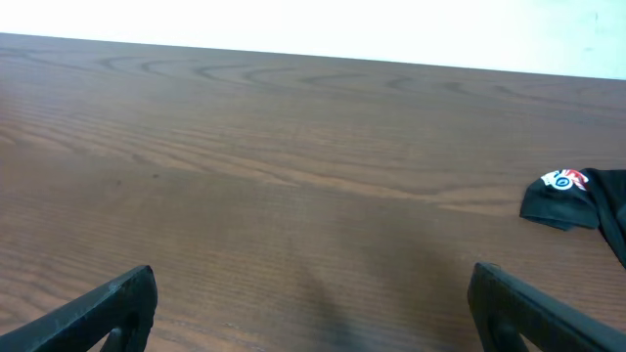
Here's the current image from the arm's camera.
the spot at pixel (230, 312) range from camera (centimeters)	23.7
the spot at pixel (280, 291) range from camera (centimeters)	24.9
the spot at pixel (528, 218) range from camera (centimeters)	29.8
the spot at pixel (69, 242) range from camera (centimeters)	28.6
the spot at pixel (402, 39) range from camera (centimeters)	55.1
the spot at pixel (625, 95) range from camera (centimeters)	47.3
